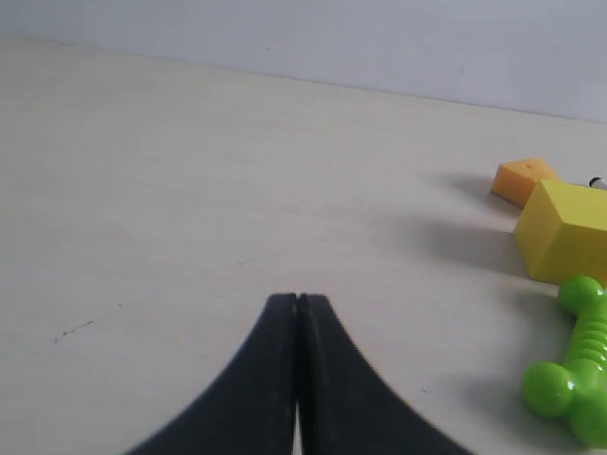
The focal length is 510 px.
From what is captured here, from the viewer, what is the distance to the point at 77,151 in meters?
0.448

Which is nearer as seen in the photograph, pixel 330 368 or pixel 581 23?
pixel 330 368

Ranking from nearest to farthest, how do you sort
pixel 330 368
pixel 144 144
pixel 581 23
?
pixel 330 368
pixel 144 144
pixel 581 23

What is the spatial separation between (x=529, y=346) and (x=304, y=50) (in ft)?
1.398

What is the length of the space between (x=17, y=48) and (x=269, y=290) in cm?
46.7

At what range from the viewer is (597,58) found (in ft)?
2.012

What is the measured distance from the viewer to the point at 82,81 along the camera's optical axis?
0.551 metres

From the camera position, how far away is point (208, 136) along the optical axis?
0.500 meters

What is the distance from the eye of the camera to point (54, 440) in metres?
0.259

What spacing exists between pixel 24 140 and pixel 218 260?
0.225 metres

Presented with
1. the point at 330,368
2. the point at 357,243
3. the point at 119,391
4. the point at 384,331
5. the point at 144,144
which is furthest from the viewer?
the point at 144,144

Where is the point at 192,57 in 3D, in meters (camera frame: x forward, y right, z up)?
(0.628, -0.138, 0.212)

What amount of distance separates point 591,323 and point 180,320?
0.261 metres

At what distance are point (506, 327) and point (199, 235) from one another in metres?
0.229

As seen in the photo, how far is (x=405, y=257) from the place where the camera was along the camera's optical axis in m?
0.403

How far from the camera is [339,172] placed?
0.483 meters

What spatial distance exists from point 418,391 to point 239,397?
25.8 cm

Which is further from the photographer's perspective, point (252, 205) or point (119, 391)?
point (252, 205)

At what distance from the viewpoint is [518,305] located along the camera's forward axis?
37.9 centimetres

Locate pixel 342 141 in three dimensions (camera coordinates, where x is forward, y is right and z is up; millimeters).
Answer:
(532, 41, 90)

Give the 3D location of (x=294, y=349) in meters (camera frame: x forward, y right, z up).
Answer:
(0.094, -0.002, -0.022)

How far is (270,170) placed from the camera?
469mm

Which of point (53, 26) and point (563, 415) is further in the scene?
point (53, 26)
